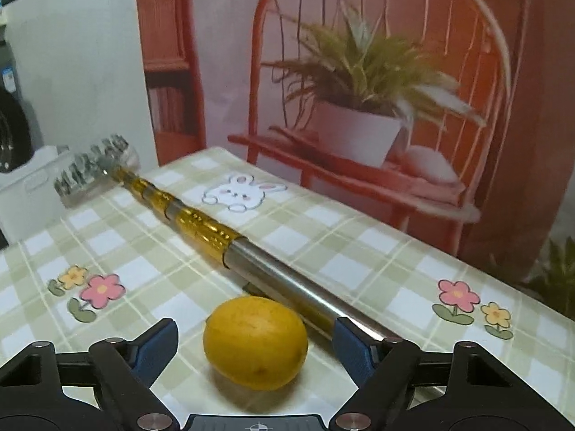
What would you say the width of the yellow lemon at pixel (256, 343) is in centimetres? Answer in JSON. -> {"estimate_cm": 6.0}
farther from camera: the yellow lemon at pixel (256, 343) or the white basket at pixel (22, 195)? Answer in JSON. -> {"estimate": "white basket"}
